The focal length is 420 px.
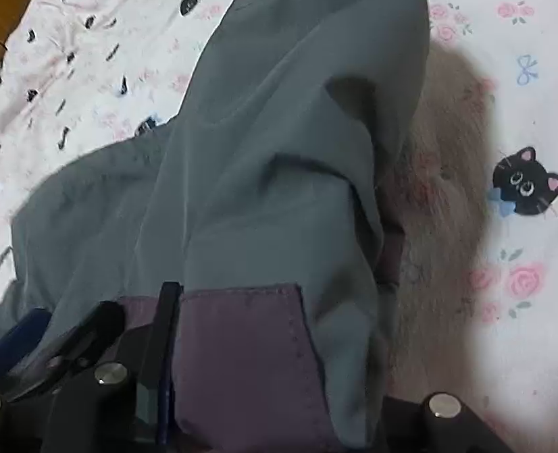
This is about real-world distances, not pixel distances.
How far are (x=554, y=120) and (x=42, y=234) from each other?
277mm

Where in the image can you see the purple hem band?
(245, 360)

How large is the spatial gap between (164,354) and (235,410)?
2.2cm

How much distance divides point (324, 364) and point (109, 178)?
0.623ft

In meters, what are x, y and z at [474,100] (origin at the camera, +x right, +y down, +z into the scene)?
(0.094, -0.056, 0.174)

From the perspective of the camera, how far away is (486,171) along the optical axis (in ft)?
0.515

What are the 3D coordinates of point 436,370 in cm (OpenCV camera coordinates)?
(5.6, 5.0, 13.2)

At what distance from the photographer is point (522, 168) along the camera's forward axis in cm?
14.7

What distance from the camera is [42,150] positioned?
1.678 feet

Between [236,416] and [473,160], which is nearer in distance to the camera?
[236,416]

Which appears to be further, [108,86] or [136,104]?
[108,86]

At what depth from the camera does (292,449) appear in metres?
0.070

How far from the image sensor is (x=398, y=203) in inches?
6.95

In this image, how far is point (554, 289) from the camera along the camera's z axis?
11.9 centimetres

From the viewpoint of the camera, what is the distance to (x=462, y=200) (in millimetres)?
158

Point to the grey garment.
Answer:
(292, 111)

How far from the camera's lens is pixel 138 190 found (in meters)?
0.220

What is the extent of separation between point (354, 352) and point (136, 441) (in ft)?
0.146

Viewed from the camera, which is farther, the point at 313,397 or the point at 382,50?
the point at 382,50
